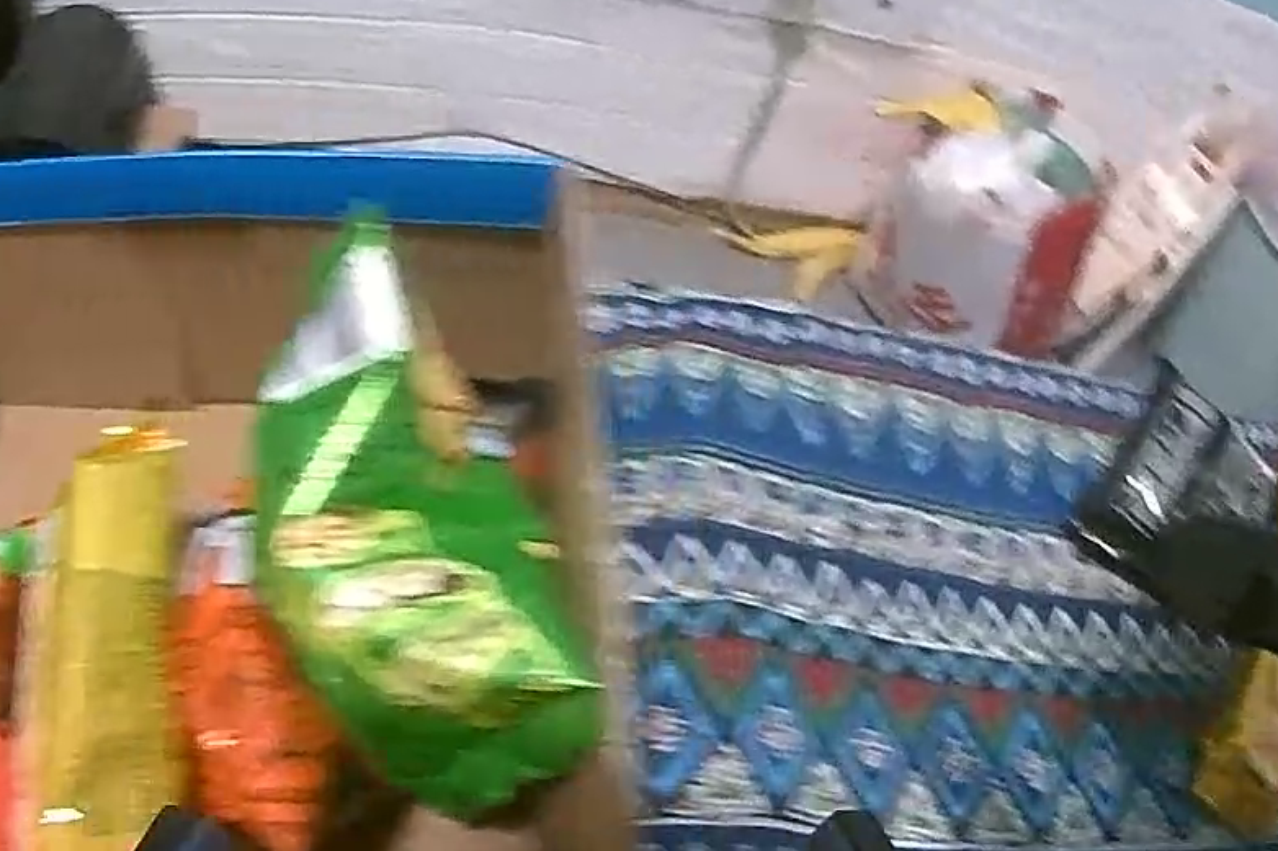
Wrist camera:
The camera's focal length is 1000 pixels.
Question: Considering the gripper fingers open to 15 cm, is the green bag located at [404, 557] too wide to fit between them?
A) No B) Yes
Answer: A

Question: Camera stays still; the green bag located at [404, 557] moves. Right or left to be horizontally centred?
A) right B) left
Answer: A

